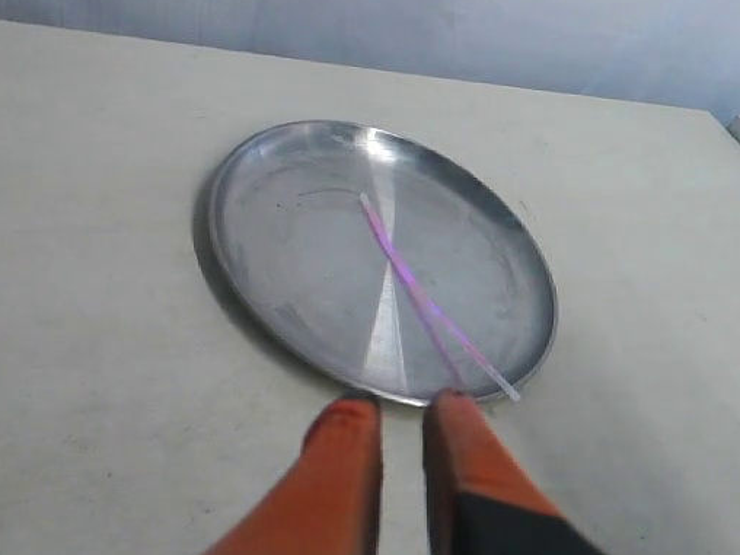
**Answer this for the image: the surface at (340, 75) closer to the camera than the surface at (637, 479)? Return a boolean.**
False

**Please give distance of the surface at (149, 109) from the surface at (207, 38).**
234 mm.

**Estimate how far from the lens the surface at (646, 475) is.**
459 mm.

